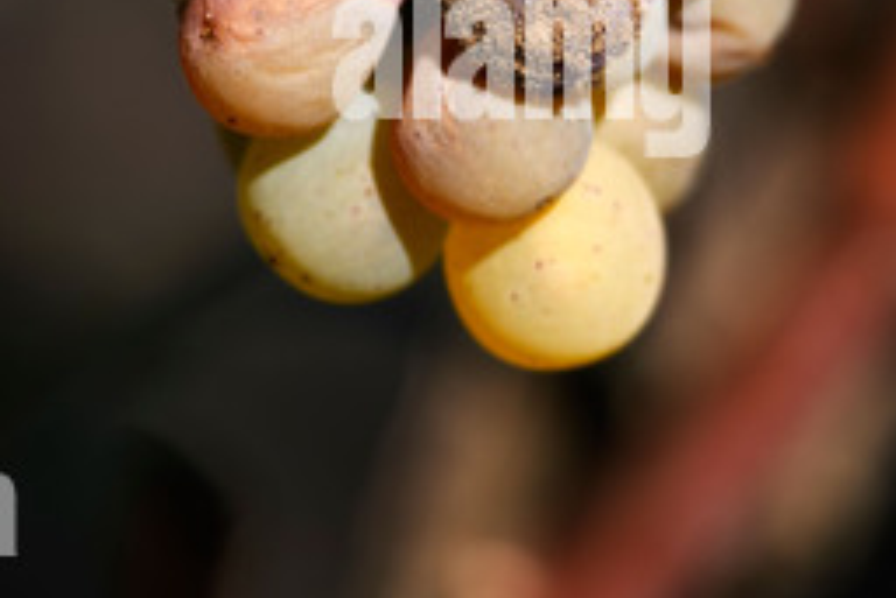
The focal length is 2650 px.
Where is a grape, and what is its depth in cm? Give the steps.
Pixel: (561, 271)
Edges: (467, 326), (656, 215)
Size in pixels = sqrt((656 - 467)^2 + (326 - 215)^2) = 219 px
Actual size: about 1.6 cm
Distance from the camera = focal length * actual size / size in pixels = 2650 * 1.6 / 219 = 19.4 cm
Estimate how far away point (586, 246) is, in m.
0.194
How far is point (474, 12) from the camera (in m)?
0.178
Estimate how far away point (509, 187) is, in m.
0.183
